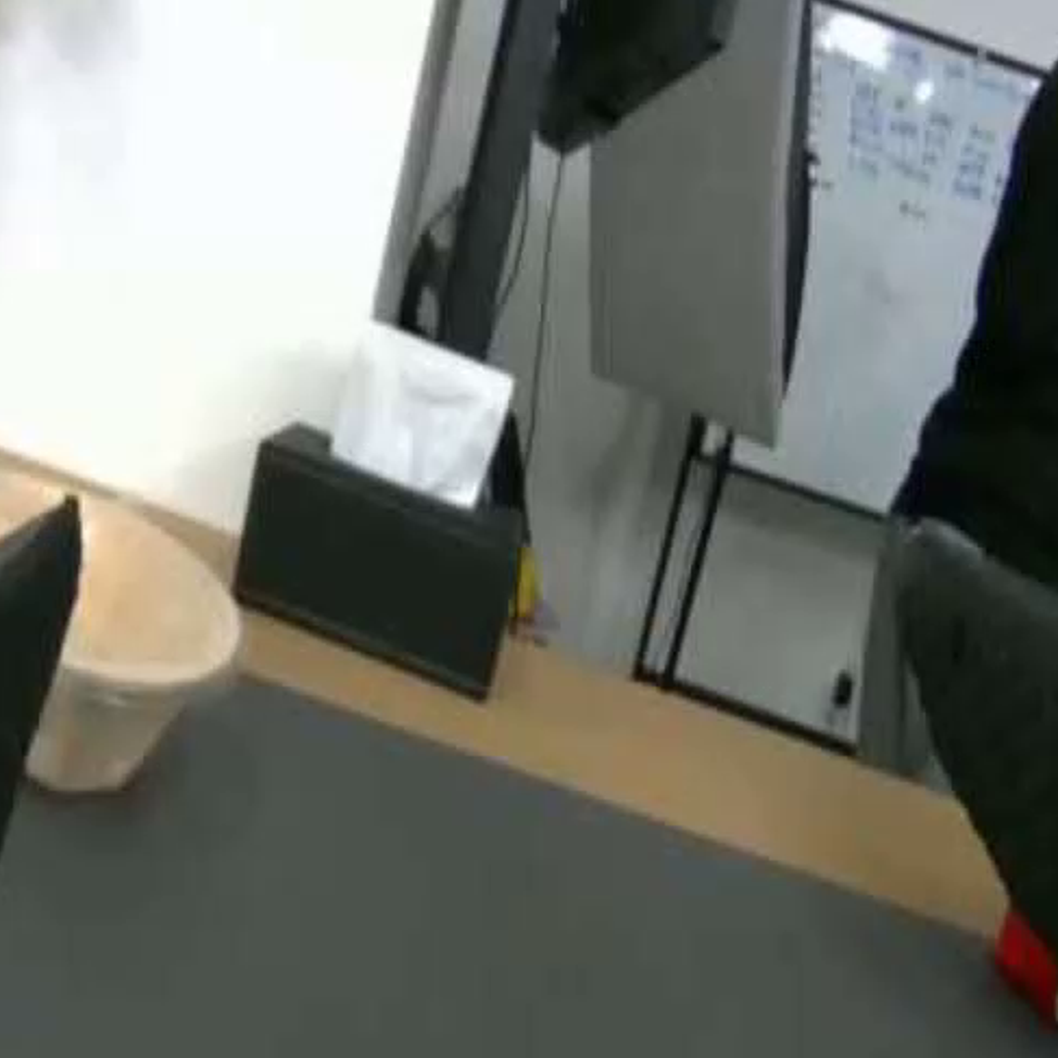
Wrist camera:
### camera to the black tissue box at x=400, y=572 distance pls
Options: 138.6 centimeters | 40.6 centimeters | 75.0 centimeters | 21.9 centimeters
75.0 centimeters

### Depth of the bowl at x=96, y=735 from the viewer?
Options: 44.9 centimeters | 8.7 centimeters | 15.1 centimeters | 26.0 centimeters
44.9 centimeters

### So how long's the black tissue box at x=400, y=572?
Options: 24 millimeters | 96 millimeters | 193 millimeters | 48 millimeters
193 millimeters

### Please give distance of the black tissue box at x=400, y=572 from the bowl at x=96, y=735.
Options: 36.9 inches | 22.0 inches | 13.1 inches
13.1 inches

